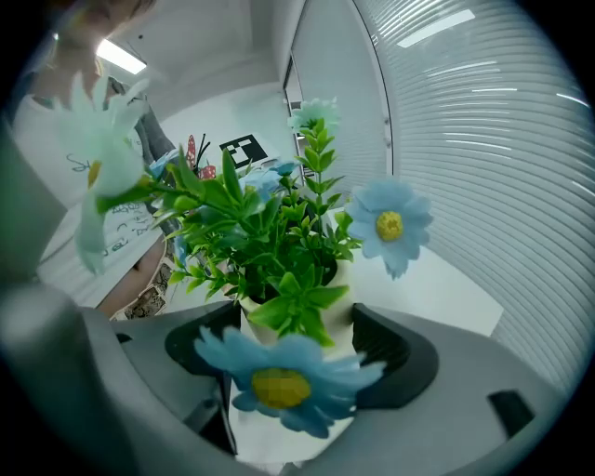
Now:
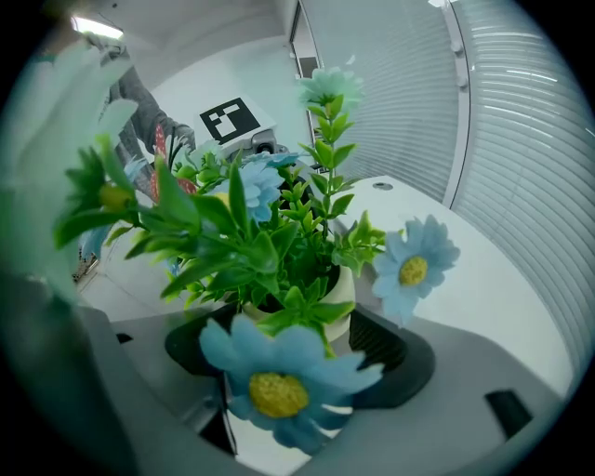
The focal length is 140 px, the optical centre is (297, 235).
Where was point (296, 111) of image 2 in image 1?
[290, 148]
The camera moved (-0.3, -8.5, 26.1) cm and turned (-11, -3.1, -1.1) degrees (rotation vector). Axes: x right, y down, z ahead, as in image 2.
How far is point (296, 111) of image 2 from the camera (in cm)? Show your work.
Match in image 1: (290, 148)
Lens distortion: too large to triangulate
Estimated depth ~ 159.0 cm
